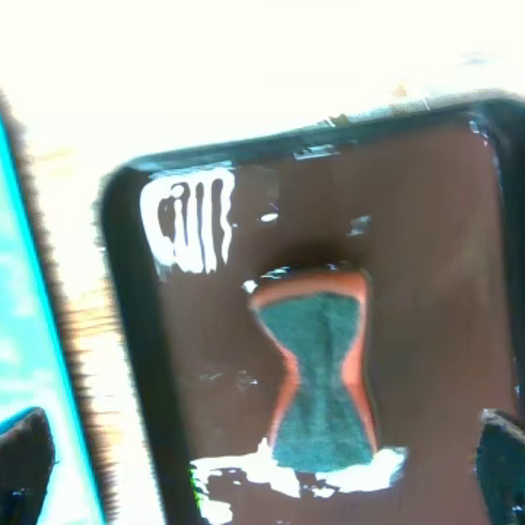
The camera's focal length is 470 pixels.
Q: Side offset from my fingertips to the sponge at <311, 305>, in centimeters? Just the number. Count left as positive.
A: -2.1
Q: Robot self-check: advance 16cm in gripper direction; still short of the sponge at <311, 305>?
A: no
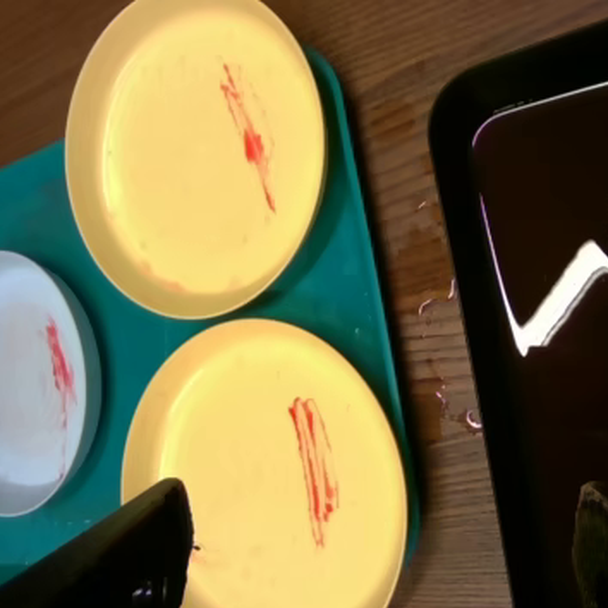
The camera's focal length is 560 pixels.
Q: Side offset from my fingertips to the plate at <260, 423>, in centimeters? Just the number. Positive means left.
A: 6.9
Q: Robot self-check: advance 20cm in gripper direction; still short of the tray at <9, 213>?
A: yes
